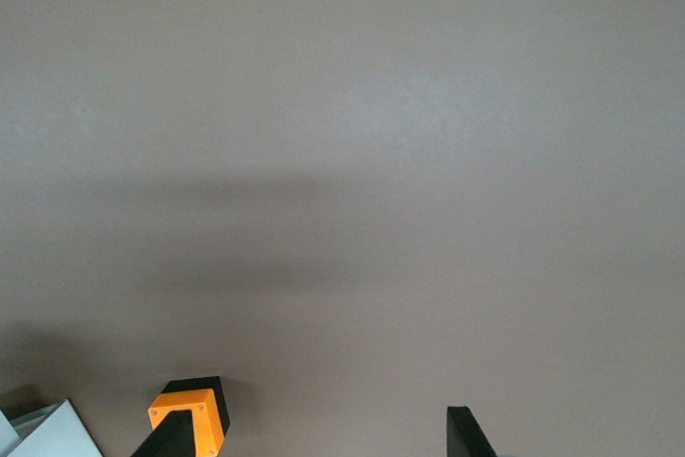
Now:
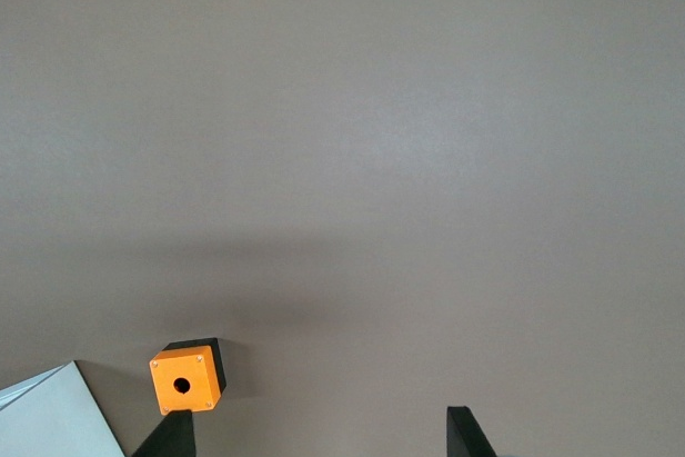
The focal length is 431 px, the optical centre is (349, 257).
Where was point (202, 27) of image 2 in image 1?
[198, 41]
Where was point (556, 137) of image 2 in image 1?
[593, 169]
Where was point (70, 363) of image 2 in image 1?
[64, 401]
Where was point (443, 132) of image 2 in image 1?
[468, 163]
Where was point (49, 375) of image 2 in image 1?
[44, 417]
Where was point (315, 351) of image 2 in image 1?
[324, 391]
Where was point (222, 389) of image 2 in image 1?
[225, 430]
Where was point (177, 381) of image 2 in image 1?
hidden
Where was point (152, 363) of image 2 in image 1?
[151, 410]
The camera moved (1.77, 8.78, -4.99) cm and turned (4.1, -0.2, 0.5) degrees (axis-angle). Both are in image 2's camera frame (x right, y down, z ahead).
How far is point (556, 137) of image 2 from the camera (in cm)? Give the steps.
Match in image 1: (593, 169)
Lens distortion: small
Without the rotation = (593, 169) rotated by (-4.1, 0.2, -0.5) degrees = (591, 198)
Disparity in y = 198 − 137 = 61 px
Pixels from centre = 198 − 257 = -59 px
Depth = (focal length × move down − pixels from centre × move ahead) / disparity = (431 × 8.78 − (-59) × (-4.99)) / 61 = (3784.18 − 294.41) / 61 = 3489.77 / 61 = 57.2 cm
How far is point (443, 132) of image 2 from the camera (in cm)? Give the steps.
Match in image 1: (468, 163)
Lens distortion: small
Without the rotation = (468, 163) rotated by (-4.1, 0.2, -0.5) degrees = (467, 194)
Disparity in y = 194 − 132 = 62 px
Pixels from centre = 194 − 257 = -63 px
Depth = (focal length × move down − pixels from centre × move ahead) / disparity = (431 × 8.78 − (-63) × (-4.99)) / 62 = (3784.18 − 314.37) / 62 = 3469.81 / 62 = 56.0 cm
